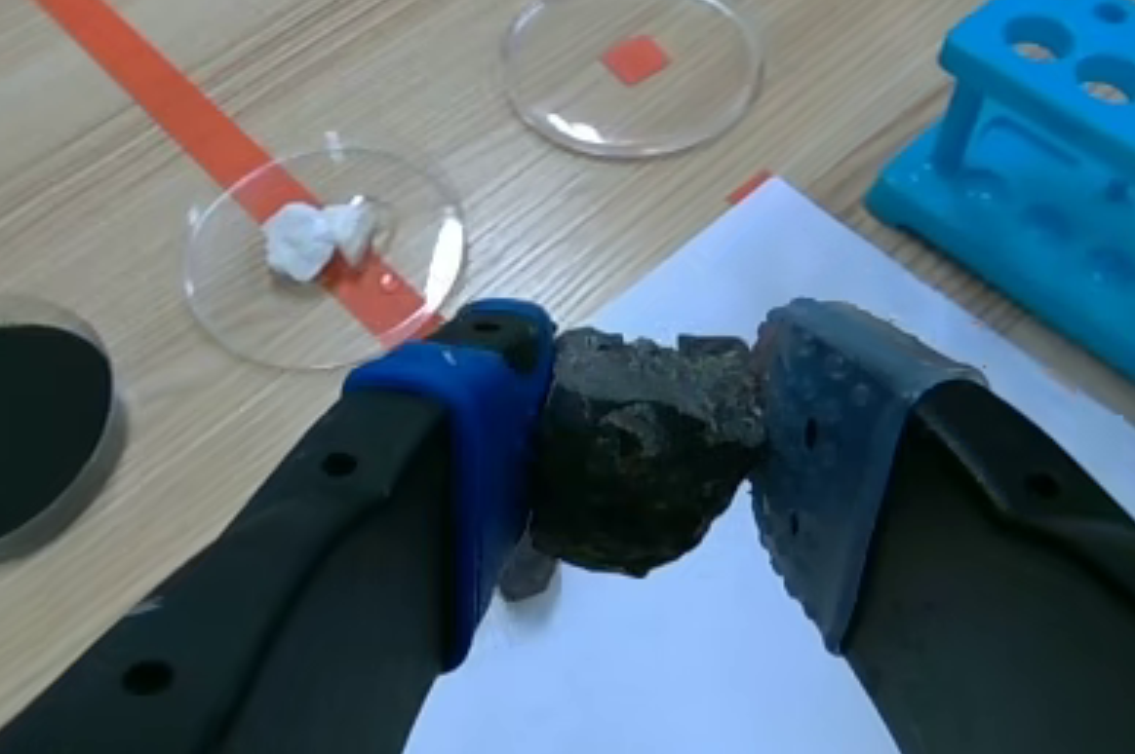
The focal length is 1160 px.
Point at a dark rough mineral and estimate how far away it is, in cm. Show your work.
Location: (647, 445)
Endpoints: (540, 444), (753, 463)
Apparent size = sqrt((753 - 540)**2 + (463 - 444)**2) = 214 px
Actual size ~ 2.3 cm
Distance from the camera = focal length * actual size / apparent size = 1160 * 2.3 / 214 = 12.5 cm
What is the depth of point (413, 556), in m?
0.102
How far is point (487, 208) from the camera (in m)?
0.376
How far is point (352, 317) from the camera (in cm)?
35.3
